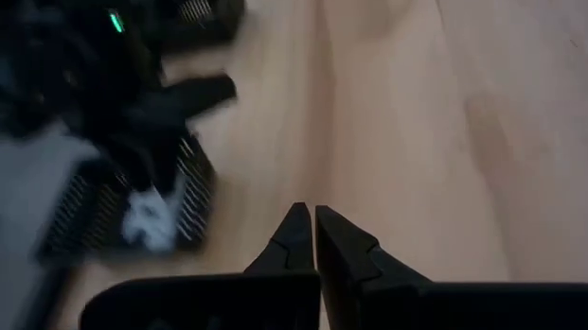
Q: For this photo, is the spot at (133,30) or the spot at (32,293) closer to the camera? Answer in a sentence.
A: In the depth comparison of the spot at (133,30) and the spot at (32,293), the closer one is the spot at (133,30).
